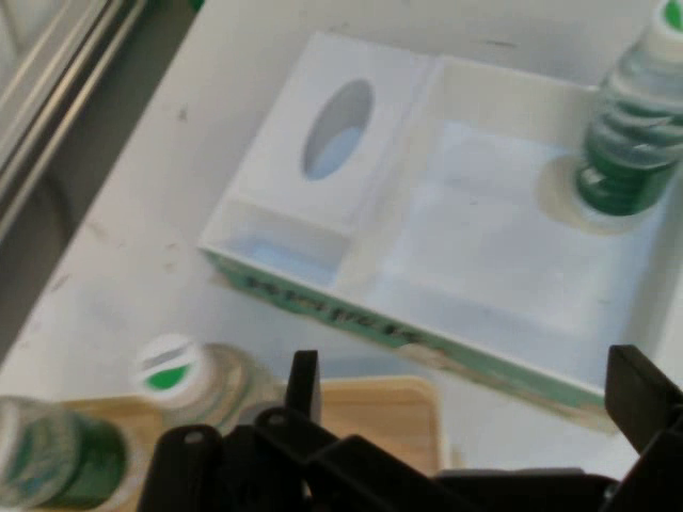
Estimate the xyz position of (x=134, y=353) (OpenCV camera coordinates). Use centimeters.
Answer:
(-16.4, 7.8, 51.3)

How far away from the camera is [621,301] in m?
0.453

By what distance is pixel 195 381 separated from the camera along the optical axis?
0.291 meters

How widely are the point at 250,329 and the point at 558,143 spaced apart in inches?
11.09

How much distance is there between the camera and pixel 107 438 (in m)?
0.419

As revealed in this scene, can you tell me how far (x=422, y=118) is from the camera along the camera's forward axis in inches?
18.61

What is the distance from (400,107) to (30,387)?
0.364 meters

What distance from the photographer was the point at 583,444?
0.421 metres

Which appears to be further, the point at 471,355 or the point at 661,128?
the point at 471,355

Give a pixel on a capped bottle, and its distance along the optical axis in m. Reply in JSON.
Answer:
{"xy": [175, 372], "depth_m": 0.290}

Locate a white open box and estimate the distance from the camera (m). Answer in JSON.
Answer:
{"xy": [471, 213], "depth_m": 0.504}

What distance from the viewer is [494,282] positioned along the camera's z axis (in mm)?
476

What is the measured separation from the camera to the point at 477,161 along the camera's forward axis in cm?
52.2

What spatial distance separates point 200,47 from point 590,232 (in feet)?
1.335

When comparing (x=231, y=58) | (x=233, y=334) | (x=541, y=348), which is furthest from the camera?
(x=231, y=58)

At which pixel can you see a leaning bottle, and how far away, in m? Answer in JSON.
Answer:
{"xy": [630, 139], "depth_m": 0.376}

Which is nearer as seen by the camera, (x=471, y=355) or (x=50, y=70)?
(x=471, y=355)

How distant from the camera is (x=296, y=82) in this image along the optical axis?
1.633 ft

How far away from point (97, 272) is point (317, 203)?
222 millimetres

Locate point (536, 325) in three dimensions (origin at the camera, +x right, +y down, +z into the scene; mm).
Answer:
(137, 50, 457)
